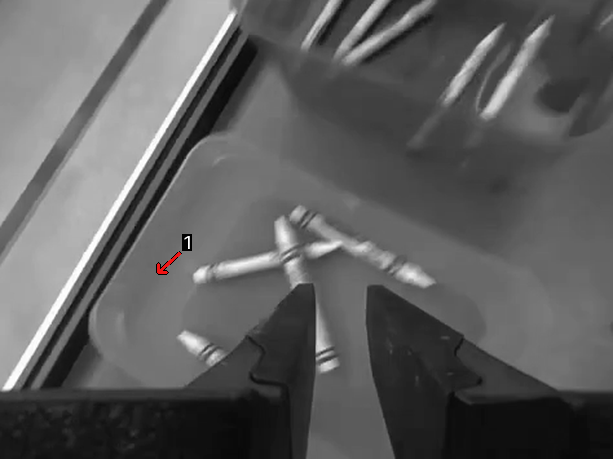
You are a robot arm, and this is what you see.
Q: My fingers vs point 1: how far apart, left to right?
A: 9.7 centimeters left.
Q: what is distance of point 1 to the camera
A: About 24.9 centimeters.
